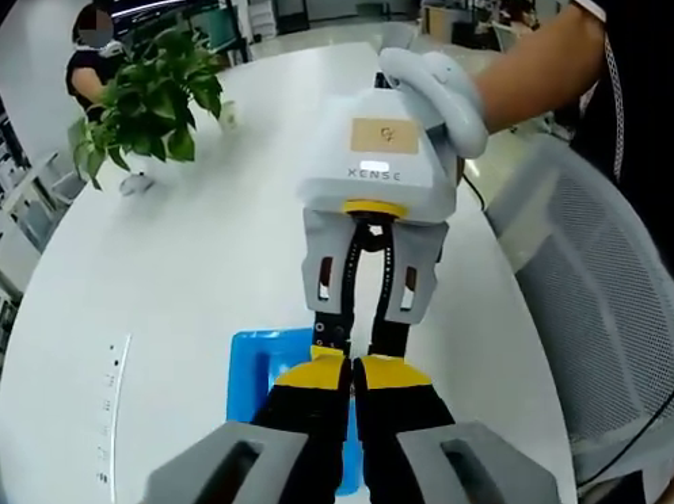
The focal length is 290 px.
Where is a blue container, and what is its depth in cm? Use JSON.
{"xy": [261, 354], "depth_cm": 30.0}
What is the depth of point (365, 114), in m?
0.106
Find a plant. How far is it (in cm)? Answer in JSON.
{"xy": [147, 118], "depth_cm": 41.4}
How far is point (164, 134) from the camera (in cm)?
47.3
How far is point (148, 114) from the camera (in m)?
0.405
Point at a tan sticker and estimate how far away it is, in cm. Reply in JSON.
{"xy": [373, 134], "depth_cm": 10.3}
